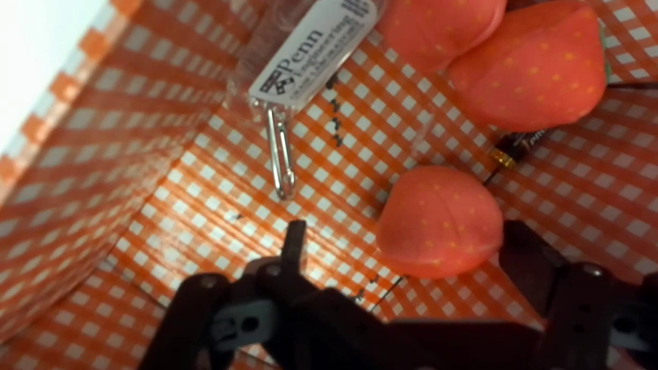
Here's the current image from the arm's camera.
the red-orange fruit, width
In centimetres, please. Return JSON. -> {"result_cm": 4.9}
